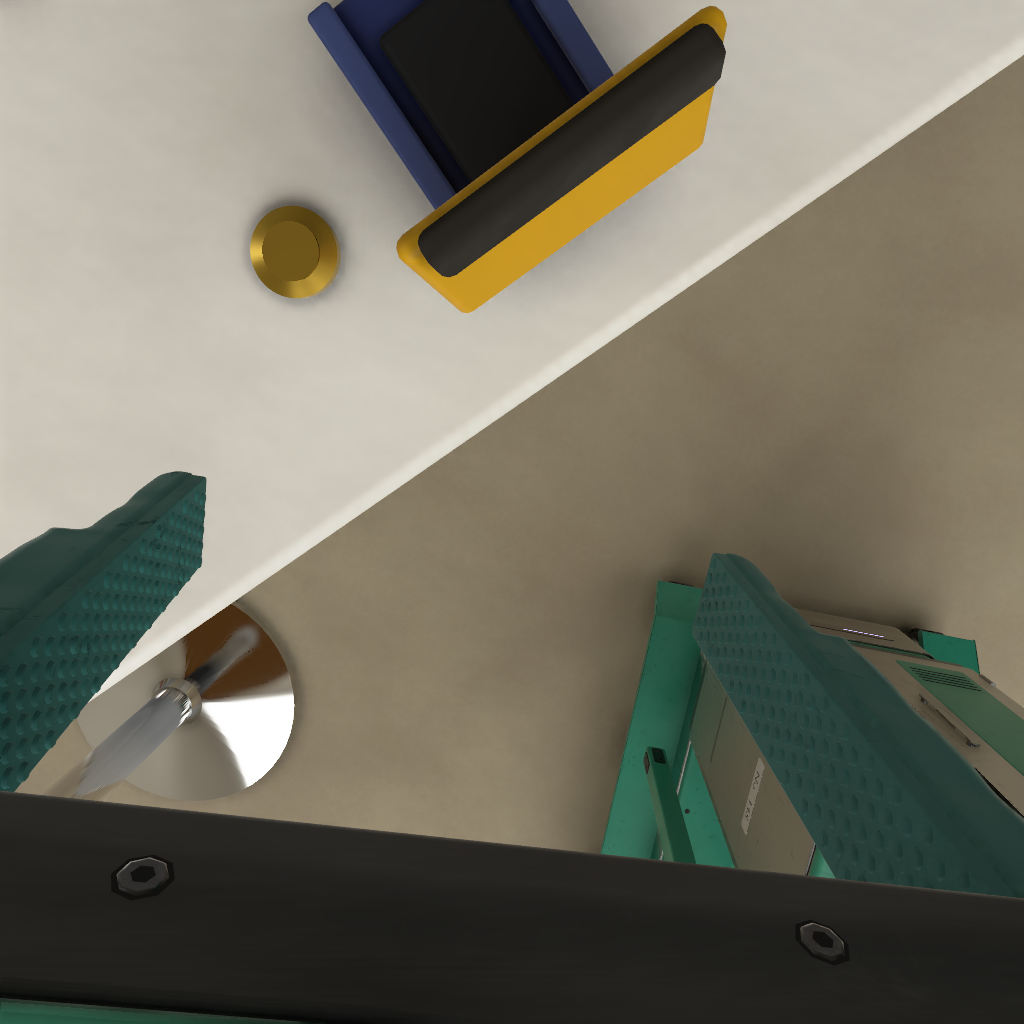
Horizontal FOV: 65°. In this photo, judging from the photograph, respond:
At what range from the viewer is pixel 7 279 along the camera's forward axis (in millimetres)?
530

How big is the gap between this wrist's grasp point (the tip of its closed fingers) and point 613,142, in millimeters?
196

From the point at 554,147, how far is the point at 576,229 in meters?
0.115

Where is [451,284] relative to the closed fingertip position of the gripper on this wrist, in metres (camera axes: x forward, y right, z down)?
(0.180, -0.016, -0.122)

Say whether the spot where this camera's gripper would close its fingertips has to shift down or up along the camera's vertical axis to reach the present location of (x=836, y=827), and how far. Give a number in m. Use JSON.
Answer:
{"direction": "down", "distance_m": 0.041}

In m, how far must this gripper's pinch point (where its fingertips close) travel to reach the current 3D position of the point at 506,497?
1.241

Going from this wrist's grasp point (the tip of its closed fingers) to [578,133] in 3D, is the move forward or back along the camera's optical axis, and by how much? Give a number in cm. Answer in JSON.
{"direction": "forward", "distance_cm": 10.4}

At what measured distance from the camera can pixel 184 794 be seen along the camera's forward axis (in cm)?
158.5

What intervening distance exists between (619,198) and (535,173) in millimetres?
122

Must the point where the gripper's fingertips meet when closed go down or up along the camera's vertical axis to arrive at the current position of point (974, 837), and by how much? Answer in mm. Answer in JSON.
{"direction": "down", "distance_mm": 32}

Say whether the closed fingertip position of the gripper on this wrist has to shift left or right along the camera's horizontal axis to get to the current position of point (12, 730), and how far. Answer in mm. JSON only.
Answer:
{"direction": "left", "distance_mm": 58}

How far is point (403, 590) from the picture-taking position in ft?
4.904

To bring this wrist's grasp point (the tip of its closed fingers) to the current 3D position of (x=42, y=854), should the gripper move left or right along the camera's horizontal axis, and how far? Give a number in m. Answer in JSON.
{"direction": "left", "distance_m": 0.025}

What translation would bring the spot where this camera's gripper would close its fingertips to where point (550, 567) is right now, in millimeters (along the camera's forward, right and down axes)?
(1262, 84, 90)

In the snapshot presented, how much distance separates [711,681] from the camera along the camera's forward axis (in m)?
1.175

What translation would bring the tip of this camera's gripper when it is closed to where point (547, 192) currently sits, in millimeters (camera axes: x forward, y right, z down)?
(112, 27, -139)

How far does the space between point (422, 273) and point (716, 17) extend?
153 mm

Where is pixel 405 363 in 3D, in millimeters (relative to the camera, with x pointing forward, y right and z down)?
(526, -70, -97)

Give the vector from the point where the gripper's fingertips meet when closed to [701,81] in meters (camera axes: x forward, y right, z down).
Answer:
(0.103, 0.086, -0.178)

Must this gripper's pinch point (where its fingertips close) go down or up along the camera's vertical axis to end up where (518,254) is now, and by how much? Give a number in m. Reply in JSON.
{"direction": "up", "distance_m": 0.142}
